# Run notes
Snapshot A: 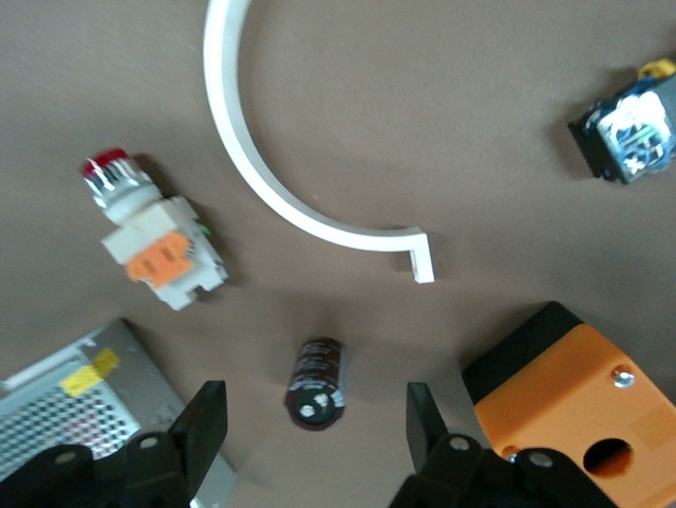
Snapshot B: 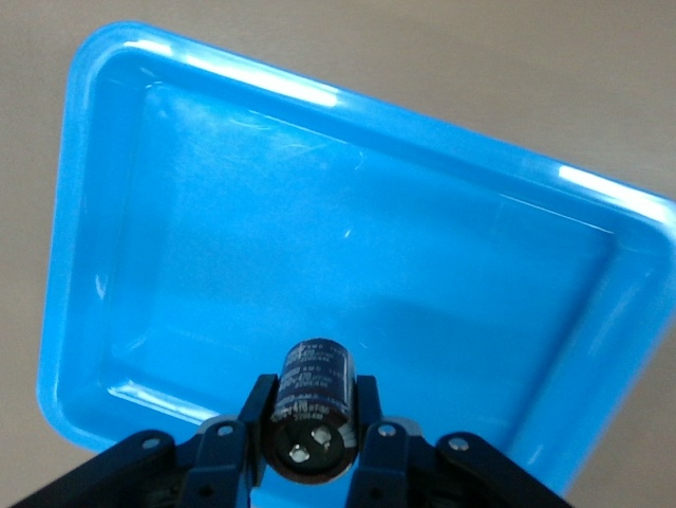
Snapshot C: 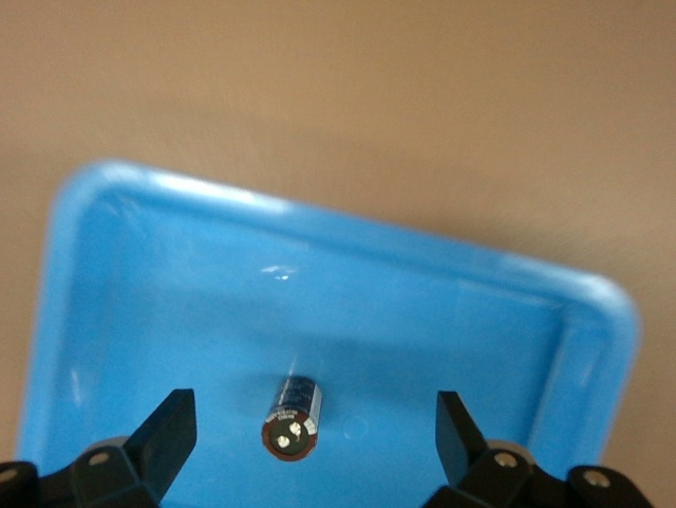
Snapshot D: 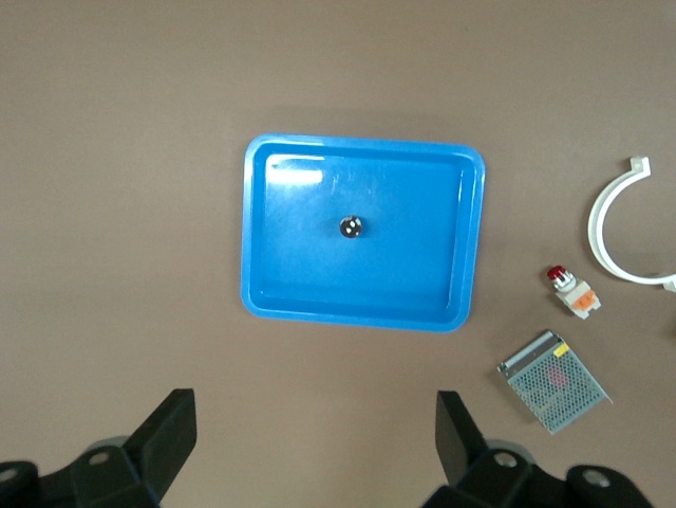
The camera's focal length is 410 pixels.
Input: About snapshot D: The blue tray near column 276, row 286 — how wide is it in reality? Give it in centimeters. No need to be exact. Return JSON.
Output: {"value_cm": 34}
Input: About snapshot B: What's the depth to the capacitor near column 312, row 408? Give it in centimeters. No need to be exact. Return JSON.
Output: {"value_cm": 13}
